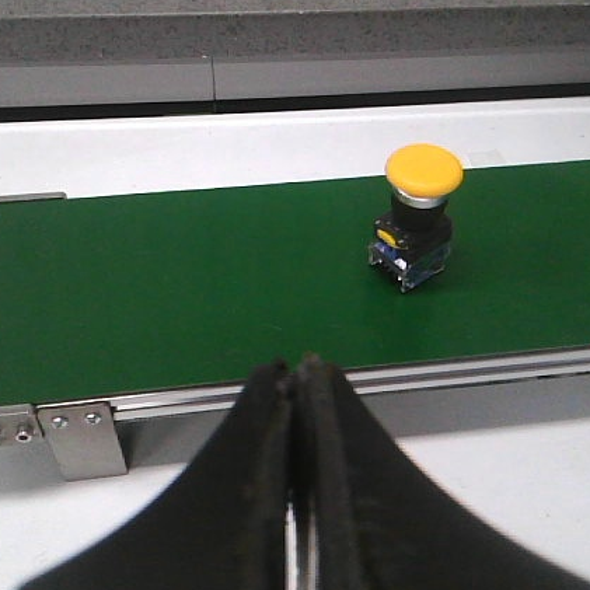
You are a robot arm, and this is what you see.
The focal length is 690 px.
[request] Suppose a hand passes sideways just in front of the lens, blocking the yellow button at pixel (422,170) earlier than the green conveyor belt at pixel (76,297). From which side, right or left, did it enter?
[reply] Right
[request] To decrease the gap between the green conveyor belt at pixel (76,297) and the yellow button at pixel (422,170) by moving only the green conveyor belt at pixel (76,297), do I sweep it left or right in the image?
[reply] Right
